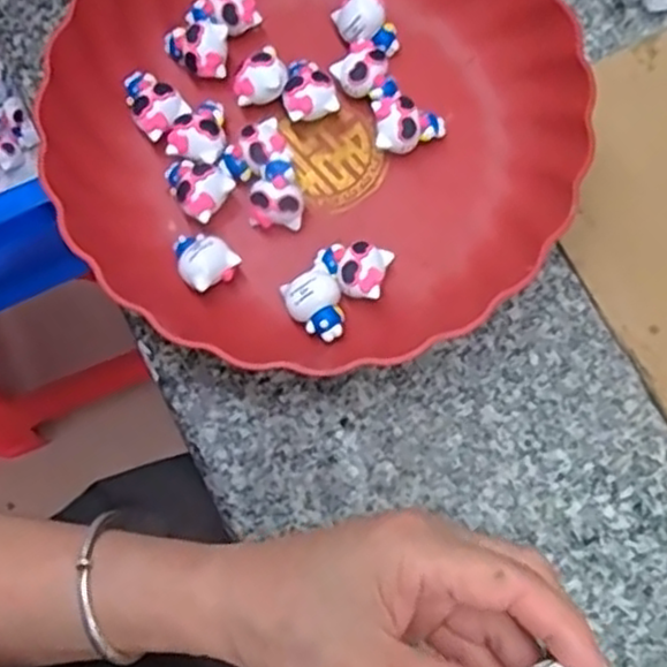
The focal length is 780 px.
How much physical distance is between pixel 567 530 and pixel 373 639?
5.26 inches

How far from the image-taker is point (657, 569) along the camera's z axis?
0.345m

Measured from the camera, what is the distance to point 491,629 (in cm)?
28.4

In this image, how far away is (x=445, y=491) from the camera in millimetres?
356

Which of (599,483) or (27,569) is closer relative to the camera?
(27,569)

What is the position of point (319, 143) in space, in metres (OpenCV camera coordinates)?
(-0.007, -0.097, 0.401)

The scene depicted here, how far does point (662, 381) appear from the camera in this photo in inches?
14.07

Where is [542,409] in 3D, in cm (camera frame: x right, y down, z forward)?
(9.8, 3.6, 36.4)

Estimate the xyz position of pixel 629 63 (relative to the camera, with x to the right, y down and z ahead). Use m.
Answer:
(0.152, -0.138, 0.400)

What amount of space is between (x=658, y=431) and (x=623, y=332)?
0.049 m

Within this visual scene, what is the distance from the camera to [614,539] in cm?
34.9

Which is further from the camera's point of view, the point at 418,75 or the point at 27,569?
the point at 418,75

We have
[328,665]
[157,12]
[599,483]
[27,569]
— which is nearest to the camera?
[328,665]

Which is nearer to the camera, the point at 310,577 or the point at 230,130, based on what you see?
the point at 310,577

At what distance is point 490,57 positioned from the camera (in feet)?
1.290

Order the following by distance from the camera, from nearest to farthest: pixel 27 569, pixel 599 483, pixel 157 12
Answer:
pixel 27 569 → pixel 599 483 → pixel 157 12

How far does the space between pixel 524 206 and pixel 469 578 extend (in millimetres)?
173

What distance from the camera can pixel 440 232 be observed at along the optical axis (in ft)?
1.242

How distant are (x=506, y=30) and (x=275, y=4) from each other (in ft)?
0.398

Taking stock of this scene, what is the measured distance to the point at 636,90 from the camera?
1.302ft

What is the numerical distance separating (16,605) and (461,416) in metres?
0.202

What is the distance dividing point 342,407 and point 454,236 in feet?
0.321

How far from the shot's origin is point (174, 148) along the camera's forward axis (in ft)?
1.255
